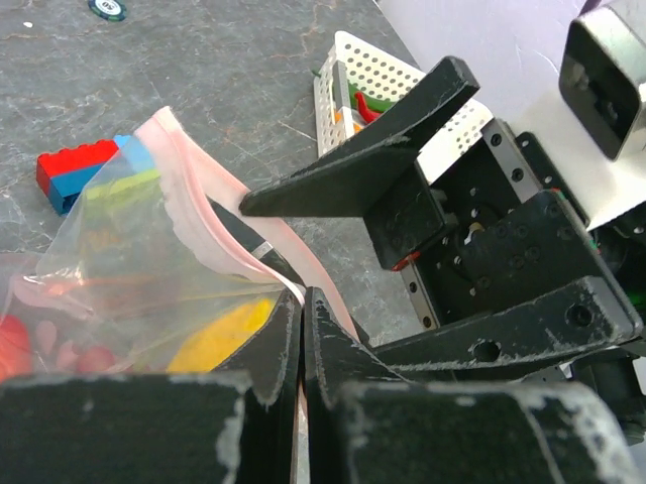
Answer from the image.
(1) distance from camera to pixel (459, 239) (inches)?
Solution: around 8.4 in
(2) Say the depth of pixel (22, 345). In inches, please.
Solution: around 10.4 in
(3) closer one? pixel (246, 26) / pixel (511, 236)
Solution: pixel (511, 236)
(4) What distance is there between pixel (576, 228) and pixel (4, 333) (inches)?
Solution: around 12.3 in
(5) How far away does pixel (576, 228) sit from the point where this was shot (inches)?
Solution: around 6.3 in
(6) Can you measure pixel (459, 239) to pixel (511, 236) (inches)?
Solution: around 1.4 in
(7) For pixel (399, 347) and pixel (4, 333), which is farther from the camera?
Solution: pixel (4, 333)
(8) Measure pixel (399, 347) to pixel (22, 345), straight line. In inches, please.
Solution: around 9.3 in
